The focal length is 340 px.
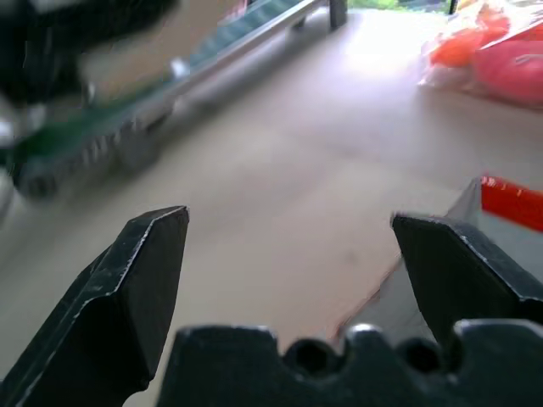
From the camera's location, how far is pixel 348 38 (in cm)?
51.3

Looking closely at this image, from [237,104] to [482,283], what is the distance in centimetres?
41.8

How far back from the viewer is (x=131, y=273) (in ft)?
0.204

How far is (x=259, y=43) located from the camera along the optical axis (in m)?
0.465

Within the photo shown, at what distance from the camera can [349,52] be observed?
0.481 m

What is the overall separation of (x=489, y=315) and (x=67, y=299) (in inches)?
3.06

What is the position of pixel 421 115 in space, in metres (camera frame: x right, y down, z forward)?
(0.156, -0.089, 0.338)

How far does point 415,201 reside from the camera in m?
0.264

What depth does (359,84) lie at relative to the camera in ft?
1.355

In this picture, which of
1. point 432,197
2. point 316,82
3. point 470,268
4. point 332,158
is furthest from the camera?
point 316,82

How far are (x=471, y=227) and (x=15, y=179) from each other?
0.353 metres

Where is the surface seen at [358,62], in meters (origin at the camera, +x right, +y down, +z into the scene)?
(0.124, -0.193, 0.454)

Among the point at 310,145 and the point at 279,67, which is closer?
the point at 310,145

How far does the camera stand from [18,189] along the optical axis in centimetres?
29.4

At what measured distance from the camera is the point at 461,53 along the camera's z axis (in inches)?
12.65

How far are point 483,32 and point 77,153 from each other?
0.391m
